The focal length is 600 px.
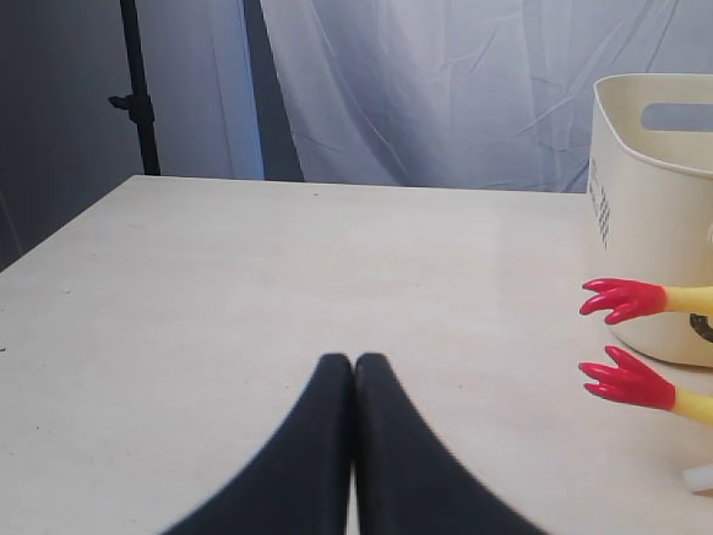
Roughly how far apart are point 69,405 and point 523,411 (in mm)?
294

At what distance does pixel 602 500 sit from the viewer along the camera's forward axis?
33.3 centimetres

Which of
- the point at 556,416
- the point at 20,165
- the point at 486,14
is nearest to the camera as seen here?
the point at 556,416

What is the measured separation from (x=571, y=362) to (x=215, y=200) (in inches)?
16.73

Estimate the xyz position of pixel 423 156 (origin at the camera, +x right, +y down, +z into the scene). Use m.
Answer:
(0.100, -0.167, 0.894)

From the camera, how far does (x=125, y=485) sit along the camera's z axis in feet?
1.14

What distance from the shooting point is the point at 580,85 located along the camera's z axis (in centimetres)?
74.6

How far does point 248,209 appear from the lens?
25.79 inches

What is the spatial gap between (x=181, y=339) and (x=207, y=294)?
63 millimetres

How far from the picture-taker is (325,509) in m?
0.07

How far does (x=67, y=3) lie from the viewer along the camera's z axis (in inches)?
42.34

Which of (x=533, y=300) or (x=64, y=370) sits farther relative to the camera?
(x=533, y=300)

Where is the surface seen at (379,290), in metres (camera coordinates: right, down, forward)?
(0.019, 0.020, 0.510)

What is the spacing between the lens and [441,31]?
2.539ft

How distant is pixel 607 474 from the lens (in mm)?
346

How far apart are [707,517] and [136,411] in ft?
1.09

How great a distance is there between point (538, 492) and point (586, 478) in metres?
0.03

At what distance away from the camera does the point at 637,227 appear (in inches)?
15.09

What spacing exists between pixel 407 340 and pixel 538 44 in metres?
0.47

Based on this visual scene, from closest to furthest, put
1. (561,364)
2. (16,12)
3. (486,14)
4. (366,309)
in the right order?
(561,364) < (366,309) < (486,14) < (16,12)

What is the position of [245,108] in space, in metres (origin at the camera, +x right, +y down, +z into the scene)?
(-0.195, -0.280, 1.046)

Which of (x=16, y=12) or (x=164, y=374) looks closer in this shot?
(x=164, y=374)

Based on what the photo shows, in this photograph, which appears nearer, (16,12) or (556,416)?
(556,416)
